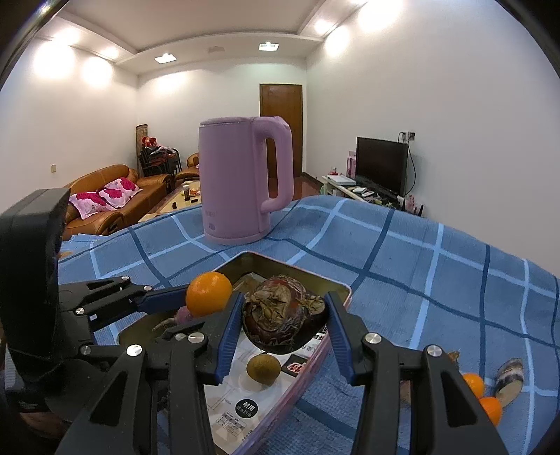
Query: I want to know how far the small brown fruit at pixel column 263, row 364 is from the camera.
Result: 6.3 inches.
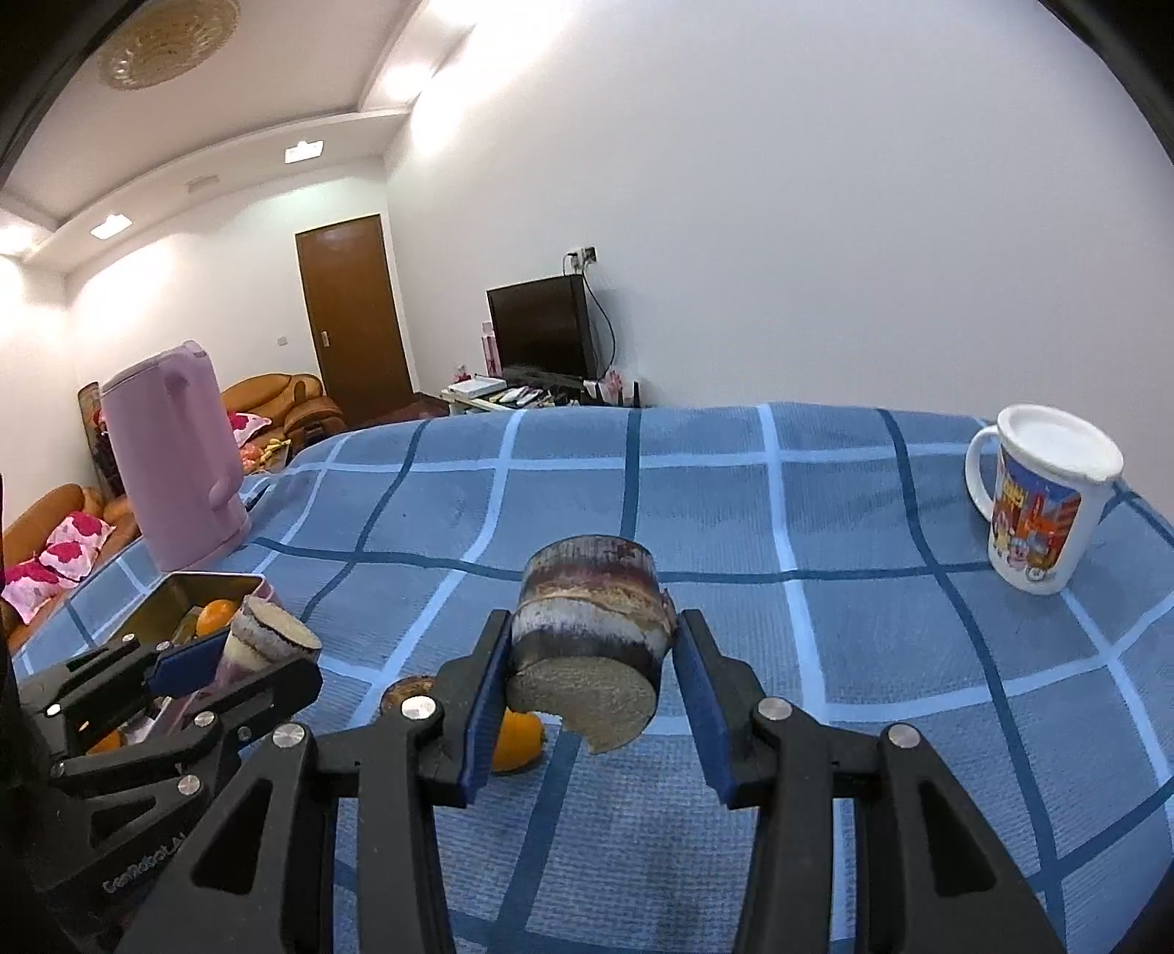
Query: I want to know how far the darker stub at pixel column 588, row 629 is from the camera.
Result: 3.8 inches.
